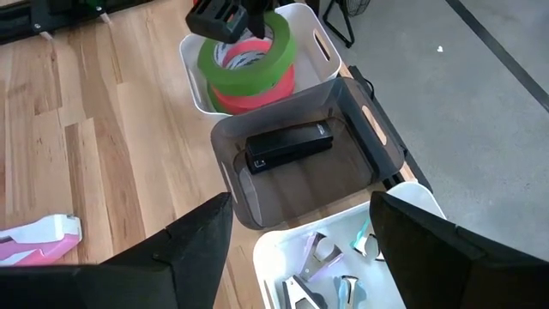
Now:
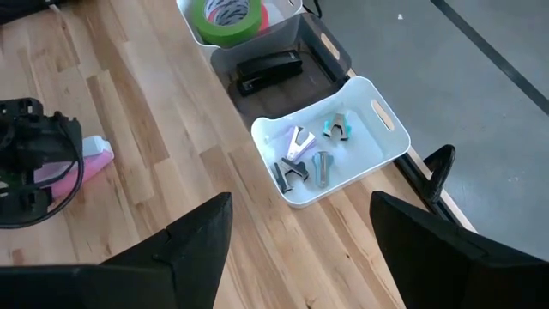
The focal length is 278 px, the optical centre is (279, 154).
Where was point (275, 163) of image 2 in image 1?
[284, 282]
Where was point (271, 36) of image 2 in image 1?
[296, 102]
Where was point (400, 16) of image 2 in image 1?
[440, 48]
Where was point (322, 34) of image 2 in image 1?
[364, 107]
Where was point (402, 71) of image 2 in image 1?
[438, 110]
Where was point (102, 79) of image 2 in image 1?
[83, 129]
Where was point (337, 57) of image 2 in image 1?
[383, 141]
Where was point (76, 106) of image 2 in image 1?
[46, 163]
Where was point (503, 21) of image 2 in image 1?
out of view
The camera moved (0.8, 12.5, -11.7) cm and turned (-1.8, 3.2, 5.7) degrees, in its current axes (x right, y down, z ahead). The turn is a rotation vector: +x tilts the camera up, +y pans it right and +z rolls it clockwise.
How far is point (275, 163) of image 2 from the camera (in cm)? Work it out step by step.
Same point in image 1: (284, 282)
Lens distortion: small
With the camera's turn undone = (284, 282) rotated by (1.8, -3.2, -5.7) degrees = (281, 271)
Shift in y = 271 − 163 = 108 px
Pixels from centre = 271 − 154 = 117 px
Depth = (focal length × move down − pixels from centre × move ahead) / shift = (278 × 12.5 − 117 × (-11.7)) / 108 = (3475 − (-1368.9)) / 108 = 4843.9 / 108 = 44.9 cm
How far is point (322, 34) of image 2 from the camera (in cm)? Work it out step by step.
Same point in image 1: (364, 107)
Lens distortion: small
With the camera's turn undone = (364, 107) rotated by (1.8, -3.2, -5.7) degrees = (342, 91)
Shift in y = 91 − 34 = 57 px
Pixels from centre = 91 − 154 = -63 px
Depth = (focal length × move down − pixels from centre × move ahead) / shift = (278 × 12.5 − (-63) × (-11.7)) / 57 = (3475 − 737.1) / 57 = 2737.9 / 57 = 48.0 cm
